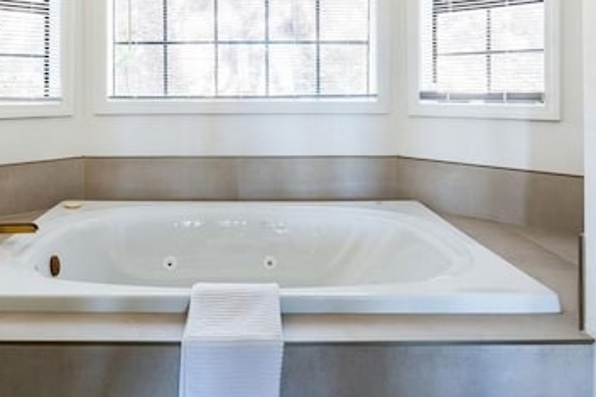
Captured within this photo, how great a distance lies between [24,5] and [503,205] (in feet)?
8.30

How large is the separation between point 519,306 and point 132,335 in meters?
1.04

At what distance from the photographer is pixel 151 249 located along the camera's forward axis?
240 cm

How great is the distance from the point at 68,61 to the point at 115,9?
385 millimetres

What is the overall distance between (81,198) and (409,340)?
1969 mm

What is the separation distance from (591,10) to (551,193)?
4.06ft

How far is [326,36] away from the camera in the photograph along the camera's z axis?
108 inches

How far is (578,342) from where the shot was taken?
139cm

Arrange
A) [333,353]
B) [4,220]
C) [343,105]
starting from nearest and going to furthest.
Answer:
[333,353] < [4,220] < [343,105]

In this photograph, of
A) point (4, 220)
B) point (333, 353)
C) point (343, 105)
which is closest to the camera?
point (333, 353)

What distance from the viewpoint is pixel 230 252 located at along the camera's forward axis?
2.49 metres

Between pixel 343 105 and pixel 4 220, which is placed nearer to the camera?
pixel 4 220

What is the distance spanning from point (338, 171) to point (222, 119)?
69 cm

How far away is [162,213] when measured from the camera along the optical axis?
2.44m

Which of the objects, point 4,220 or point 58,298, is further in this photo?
point 4,220

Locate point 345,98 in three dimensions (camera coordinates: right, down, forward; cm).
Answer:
(25, -55, 278)

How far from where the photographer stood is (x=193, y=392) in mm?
1263

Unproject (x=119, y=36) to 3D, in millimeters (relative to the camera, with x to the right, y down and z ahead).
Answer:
(-976, -879, 2627)

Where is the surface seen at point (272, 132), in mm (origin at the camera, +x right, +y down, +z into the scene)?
(-145, -360, 2750)

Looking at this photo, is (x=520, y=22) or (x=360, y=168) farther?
(x=360, y=168)

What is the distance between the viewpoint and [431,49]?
2674 mm

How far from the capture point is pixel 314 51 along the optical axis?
2.75m

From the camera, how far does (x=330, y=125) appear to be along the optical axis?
2.78 metres
